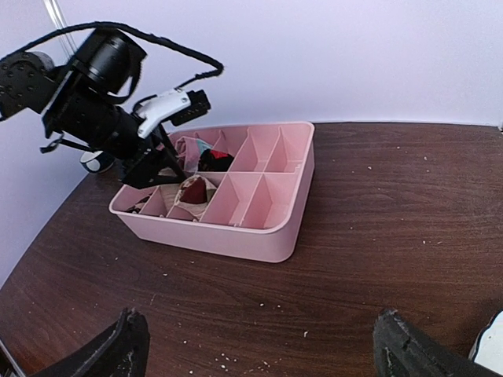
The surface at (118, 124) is 0.22 metres above the table.
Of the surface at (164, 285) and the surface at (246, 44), the surface at (246, 44) is higher.
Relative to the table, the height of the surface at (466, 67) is 0.13 metres.
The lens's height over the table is 0.30 metres.
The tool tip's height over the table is 0.21 metres.
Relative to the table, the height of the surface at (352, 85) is 0.08 metres.
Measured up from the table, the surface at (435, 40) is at 0.18 metres.
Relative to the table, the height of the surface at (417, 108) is 0.02 metres.
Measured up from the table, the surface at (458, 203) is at 0.00 metres.
